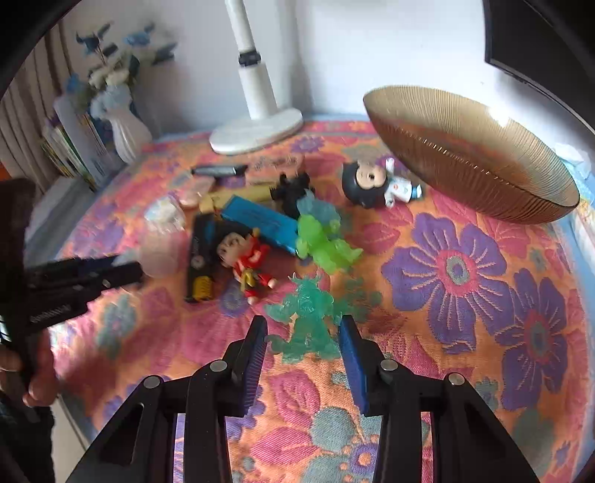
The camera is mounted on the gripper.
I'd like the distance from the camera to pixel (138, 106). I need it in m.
0.402
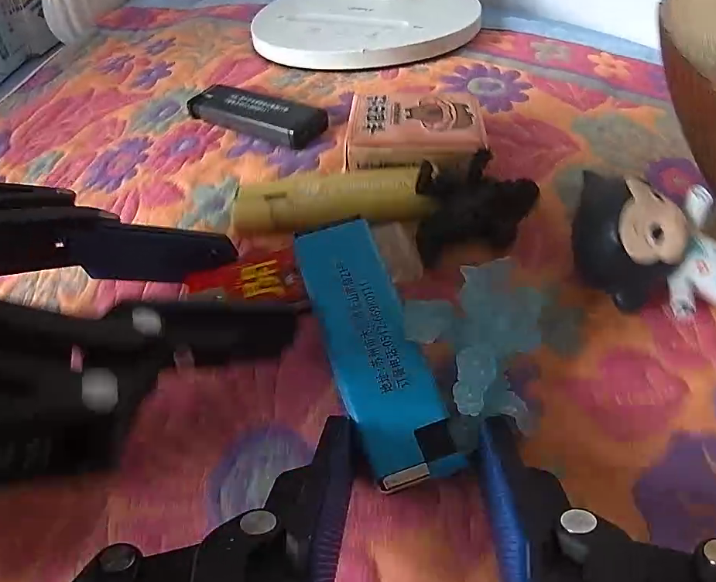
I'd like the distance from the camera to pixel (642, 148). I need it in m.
0.194
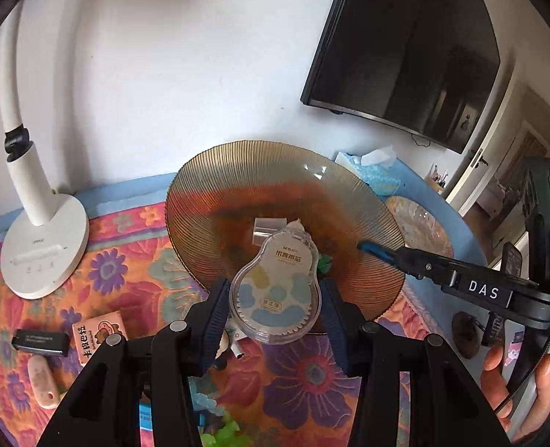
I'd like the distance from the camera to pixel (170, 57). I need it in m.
0.208
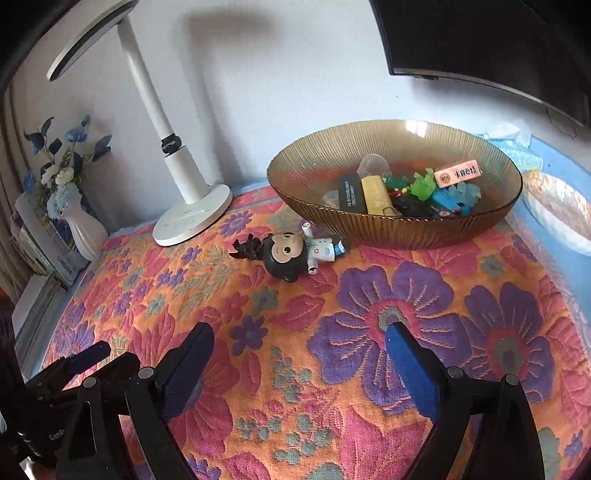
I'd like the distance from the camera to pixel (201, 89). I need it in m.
0.296
